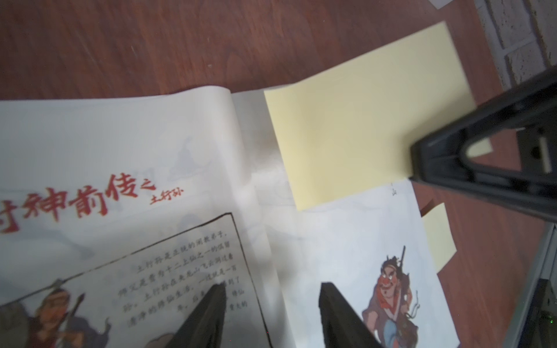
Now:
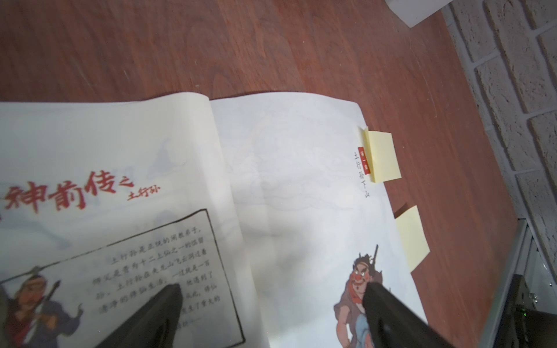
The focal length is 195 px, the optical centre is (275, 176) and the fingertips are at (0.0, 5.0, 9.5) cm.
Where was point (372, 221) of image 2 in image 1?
[399, 220]
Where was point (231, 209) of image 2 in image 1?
[257, 212]
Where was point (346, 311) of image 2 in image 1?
[374, 317]
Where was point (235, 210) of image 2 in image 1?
[261, 214]
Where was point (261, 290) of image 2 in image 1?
[287, 296]
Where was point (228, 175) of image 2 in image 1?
[252, 176]
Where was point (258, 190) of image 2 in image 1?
[283, 191]
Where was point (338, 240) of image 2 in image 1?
[365, 242]
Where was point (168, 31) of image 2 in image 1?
[179, 4]
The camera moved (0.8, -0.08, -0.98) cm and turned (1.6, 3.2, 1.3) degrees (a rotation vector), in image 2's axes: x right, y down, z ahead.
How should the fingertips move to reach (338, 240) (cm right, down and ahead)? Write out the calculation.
Same point in image 1: (365, 242)
Lens distortion: small
Without the rotation = (365, 242) rotated by (-1.6, -3.2, -1.3) degrees = (354, 245)
Shift in x = 354 - 338 = 16 px
Pixels from centre = 354 - 275 = 79 px
Depth = (focal length × move right - pixels from centre × move ahead) / shift = (195 × 0.8 - 79 × (-0.98)) / 16 = (156 - (-77.42)) / 16 = 233.42 / 16 = 14.6 cm
Right of the camera ≈ 4.7 cm
Down from the camera ≈ 4.5 cm
From the fingertips = (right, down, depth) - fingertips = (4.7, 4.5, 14.6) - (0.0, 5.0, 9.5) = (4.7, -0.5, 5.1) cm
Between the fingers? no
